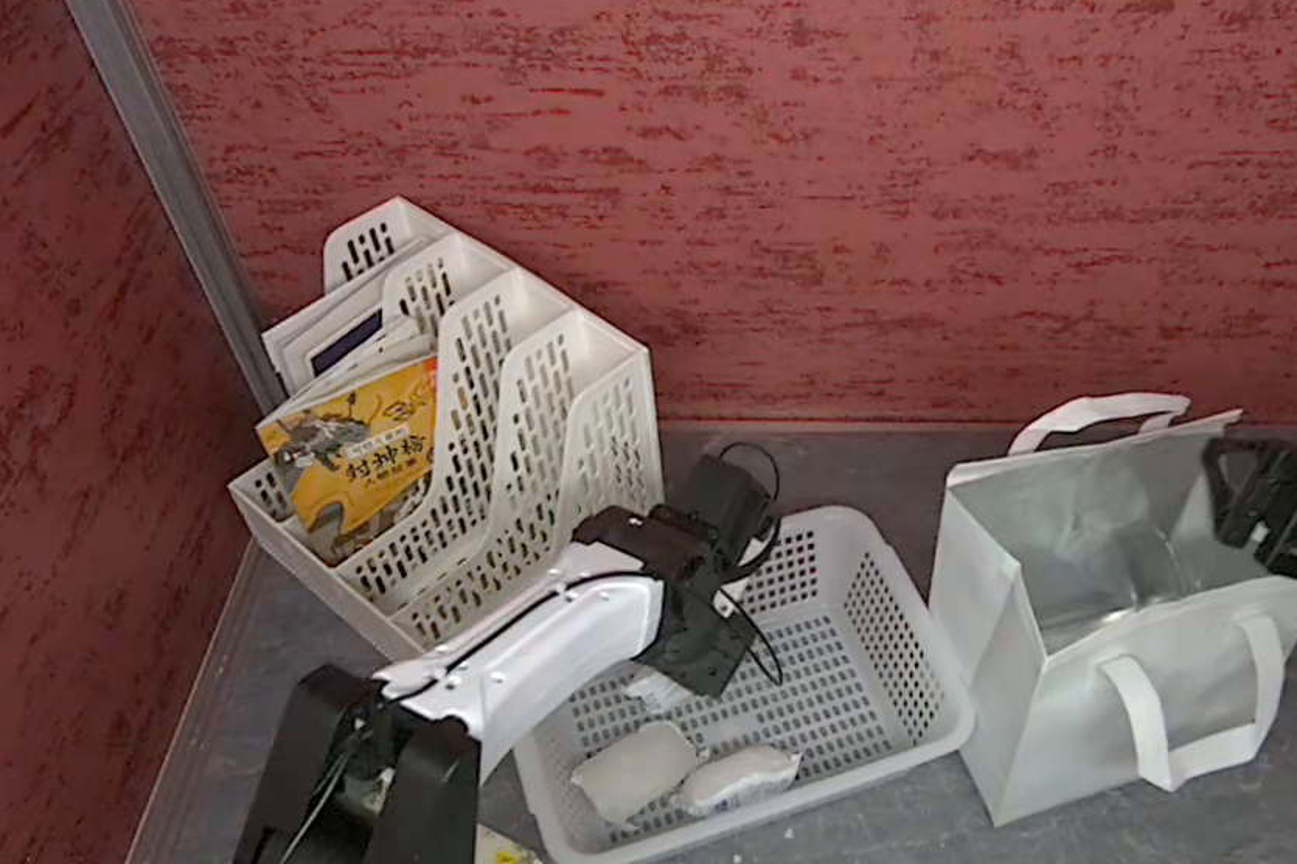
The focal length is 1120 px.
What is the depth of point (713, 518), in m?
0.744
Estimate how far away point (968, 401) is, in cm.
126.0
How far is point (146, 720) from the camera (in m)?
1.005
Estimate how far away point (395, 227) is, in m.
1.046
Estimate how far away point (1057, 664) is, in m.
0.757
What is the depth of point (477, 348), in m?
0.989
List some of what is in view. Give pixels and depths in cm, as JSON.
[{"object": "white booklet with blue stripe", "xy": [356, 342], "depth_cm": 96.4}, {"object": "yellow illustrated book", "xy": [348, 460], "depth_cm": 98.0}]
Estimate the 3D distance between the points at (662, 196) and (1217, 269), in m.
0.548
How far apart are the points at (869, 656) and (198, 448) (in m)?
0.670
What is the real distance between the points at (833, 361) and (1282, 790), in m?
0.599
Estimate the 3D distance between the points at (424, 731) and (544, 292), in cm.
54.8
